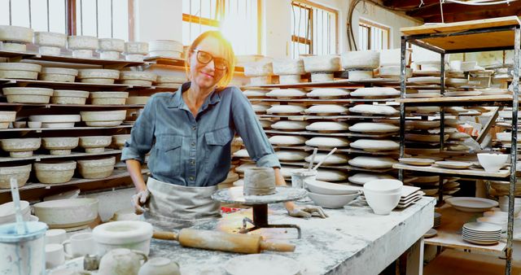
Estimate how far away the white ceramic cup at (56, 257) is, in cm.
142.6
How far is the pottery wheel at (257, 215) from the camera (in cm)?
169.4
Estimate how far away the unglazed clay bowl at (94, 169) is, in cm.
434.0
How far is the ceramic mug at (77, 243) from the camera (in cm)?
151.1
